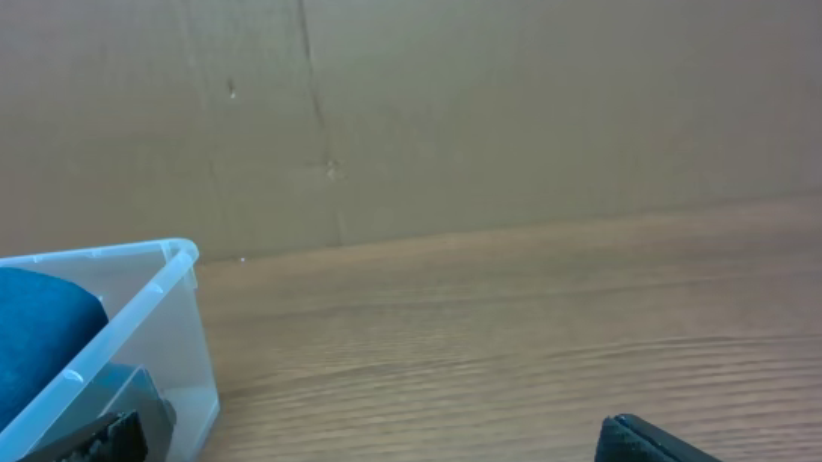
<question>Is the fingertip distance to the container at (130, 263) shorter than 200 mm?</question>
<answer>no</answer>
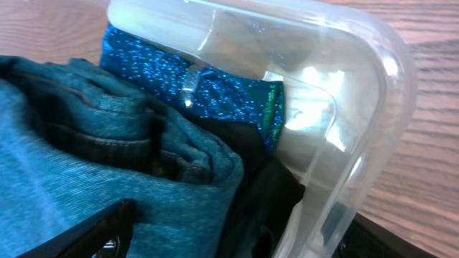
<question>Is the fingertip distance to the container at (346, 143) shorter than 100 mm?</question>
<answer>no</answer>
